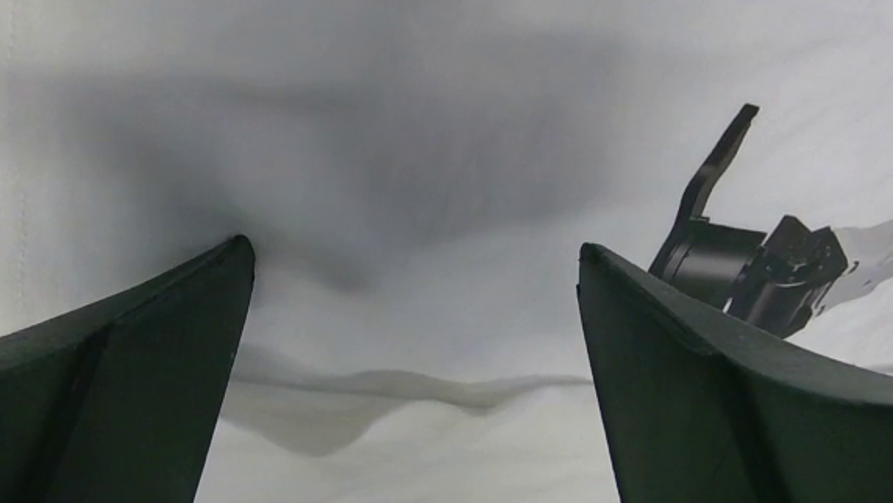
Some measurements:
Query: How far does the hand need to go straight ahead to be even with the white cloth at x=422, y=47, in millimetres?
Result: 32 mm
